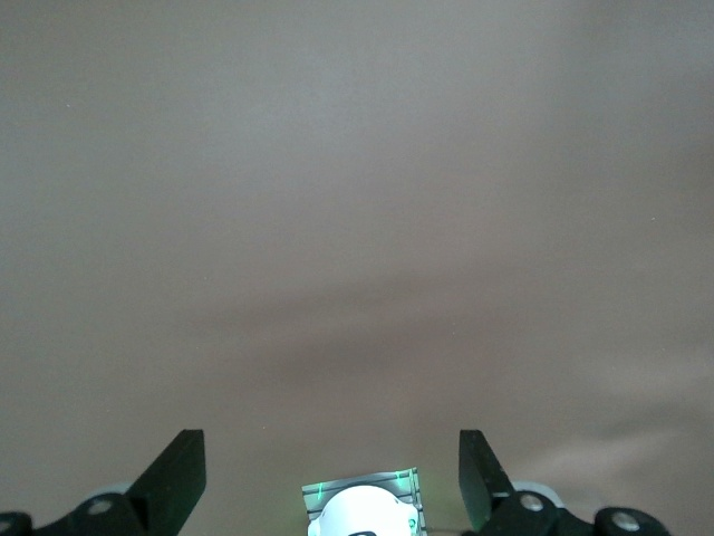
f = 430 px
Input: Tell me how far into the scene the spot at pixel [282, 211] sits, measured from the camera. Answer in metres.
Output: 0.616 metres
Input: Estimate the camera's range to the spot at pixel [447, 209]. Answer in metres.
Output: 0.631 metres
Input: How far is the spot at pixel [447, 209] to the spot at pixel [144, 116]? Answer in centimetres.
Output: 43.7 centimetres
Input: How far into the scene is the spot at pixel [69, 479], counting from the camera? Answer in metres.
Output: 0.688 metres
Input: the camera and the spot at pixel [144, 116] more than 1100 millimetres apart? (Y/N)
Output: N
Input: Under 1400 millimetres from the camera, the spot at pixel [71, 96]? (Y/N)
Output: Y
